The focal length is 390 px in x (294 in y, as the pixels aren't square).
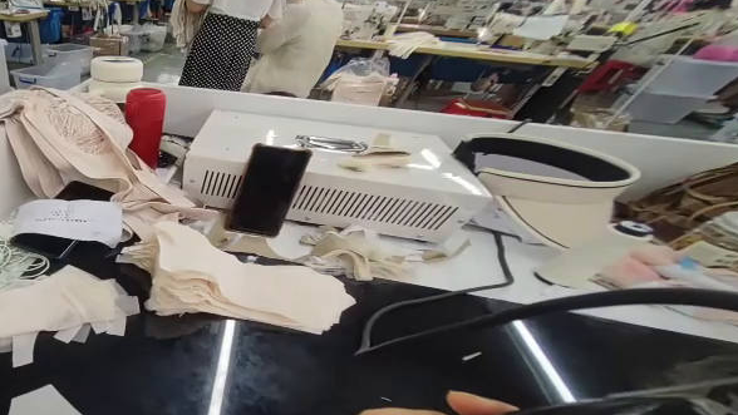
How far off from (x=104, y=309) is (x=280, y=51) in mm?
2544

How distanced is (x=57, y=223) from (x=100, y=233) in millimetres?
55

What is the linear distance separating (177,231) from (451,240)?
447mm

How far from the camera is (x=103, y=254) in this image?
0.403 m

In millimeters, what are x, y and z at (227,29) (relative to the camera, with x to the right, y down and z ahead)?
(-646, -1179, 2099)

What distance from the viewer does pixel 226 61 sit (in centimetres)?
220.2

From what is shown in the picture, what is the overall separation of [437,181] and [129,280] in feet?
1.451

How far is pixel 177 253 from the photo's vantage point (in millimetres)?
370

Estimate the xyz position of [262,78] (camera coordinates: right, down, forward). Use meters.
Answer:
(-0.564, -1.000, 2.499)

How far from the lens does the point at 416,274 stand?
1.988 ft

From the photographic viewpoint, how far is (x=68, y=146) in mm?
422

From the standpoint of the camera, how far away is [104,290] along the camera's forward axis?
327mm

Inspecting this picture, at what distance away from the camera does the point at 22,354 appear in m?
0.235

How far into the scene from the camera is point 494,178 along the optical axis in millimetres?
742

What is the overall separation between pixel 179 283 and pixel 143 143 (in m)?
0.390

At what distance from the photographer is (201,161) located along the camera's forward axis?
548 millimetres

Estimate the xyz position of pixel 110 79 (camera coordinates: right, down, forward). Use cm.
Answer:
(-39.2, -30.9, 61.3)
